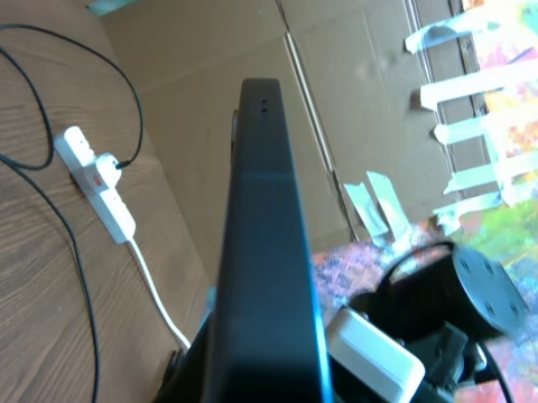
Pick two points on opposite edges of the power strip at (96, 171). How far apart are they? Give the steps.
True size: about 20.0 cm
Edges: (68, 128), (134, 229)
Apparent size = sqrt((134 - 68)^2 + (229 - 128)^2) = 121 px
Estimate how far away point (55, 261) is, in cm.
46.3
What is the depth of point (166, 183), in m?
1.021
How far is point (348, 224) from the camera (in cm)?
104.1
